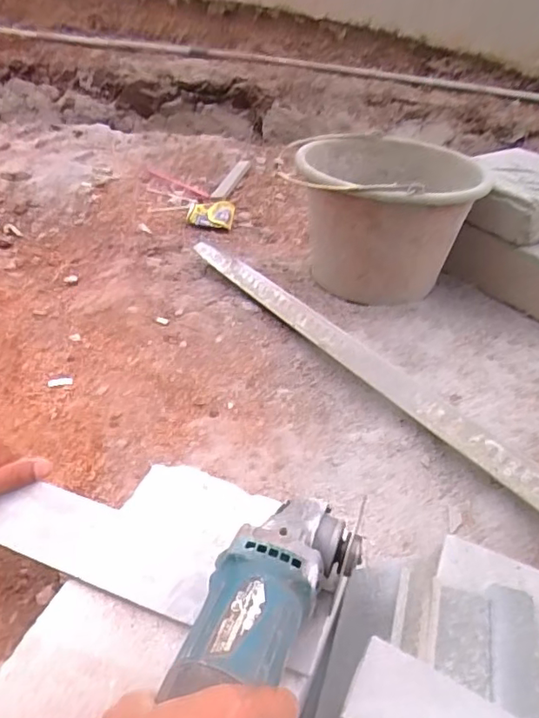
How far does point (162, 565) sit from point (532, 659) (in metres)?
0.30

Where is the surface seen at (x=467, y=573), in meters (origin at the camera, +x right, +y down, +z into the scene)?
(0.171, 0.185, 0.494)

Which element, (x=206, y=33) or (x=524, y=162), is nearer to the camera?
(x=524, y=162)

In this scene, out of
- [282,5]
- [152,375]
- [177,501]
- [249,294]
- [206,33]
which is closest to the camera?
[177,501]

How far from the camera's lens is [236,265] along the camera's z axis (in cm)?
89.6

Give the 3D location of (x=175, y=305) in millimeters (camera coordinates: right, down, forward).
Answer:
(-146, -83, 886)

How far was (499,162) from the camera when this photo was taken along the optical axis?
36.75 inches

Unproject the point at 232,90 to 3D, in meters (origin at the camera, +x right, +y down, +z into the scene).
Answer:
(-0.135, -0.979, 2.086)

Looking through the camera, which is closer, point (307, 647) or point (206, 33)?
point (307, 647)

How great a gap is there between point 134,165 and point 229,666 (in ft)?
4.40

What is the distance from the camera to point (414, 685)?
1.267ft

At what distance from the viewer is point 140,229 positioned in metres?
1.13

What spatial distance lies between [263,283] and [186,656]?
59.8cm

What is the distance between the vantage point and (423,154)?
2.991ft

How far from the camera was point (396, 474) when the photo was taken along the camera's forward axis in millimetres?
612

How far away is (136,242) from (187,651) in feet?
2.86

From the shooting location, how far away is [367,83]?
2068 millimetres

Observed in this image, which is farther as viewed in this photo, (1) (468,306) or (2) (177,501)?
(1) (468,306)

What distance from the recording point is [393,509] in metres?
0.58

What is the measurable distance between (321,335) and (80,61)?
6.658 feet

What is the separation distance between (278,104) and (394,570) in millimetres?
1933

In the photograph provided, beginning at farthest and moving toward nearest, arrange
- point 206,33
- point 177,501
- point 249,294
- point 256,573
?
point 206,33
point 249,294
point 177,501
point 256,573

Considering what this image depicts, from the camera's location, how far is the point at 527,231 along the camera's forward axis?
829mm
